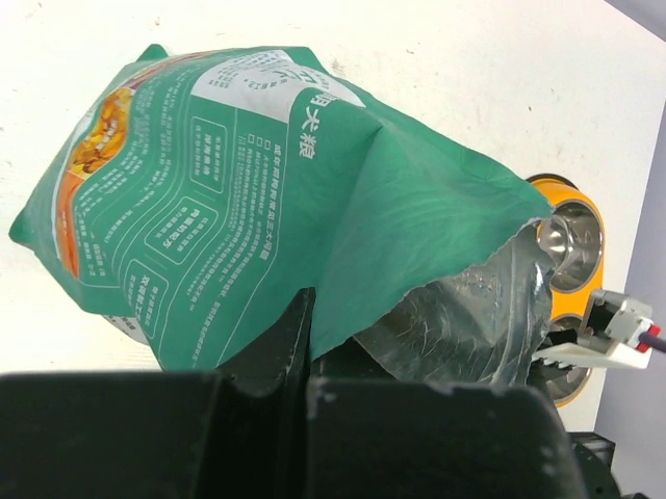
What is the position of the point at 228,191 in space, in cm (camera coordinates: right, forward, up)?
(-3.9, 15.6, 2.4)

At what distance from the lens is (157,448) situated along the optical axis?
30 mm

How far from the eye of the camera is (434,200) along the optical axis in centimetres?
11.2

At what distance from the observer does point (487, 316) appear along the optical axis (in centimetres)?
14.3

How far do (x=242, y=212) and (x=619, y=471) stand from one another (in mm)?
912

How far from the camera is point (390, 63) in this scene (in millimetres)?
500

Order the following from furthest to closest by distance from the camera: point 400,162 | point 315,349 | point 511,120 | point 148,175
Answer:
1. point 511,120
2. point 148,175
3. point 400,162
4. point 315,349

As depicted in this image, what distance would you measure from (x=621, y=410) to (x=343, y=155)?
0.869 meters

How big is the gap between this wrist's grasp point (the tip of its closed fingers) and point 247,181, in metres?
0.051

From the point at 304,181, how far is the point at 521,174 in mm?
557

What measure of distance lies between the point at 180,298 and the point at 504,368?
12.0 cm

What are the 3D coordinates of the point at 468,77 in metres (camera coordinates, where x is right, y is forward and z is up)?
(0.186, 0.547, 0.238)

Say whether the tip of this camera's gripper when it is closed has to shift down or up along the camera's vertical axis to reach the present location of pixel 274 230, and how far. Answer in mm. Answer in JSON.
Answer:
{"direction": "up", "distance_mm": 26}

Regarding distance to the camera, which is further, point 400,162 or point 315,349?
point 400,162

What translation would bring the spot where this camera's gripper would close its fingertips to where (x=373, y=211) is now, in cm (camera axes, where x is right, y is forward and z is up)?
(1.6, -3.8, 2.9)

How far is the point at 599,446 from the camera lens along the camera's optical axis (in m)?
0.751

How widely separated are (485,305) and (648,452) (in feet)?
2.683

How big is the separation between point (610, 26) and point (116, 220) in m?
0.795

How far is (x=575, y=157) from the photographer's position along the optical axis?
0.646m

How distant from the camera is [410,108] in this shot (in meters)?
0.519

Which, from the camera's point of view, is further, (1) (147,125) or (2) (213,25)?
(2) (213,25)

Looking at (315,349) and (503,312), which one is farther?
(503,312)

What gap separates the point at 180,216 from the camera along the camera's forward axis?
16.3cm

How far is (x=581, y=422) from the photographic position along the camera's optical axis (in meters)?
0.724

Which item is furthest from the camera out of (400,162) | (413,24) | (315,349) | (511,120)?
(511,120)

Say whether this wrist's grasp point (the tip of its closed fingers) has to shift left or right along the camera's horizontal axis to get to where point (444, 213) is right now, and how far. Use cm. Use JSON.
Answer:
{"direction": "right", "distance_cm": 3.6}

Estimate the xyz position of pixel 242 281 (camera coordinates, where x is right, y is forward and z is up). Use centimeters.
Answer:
(-3.1, 14.5, -1.0)
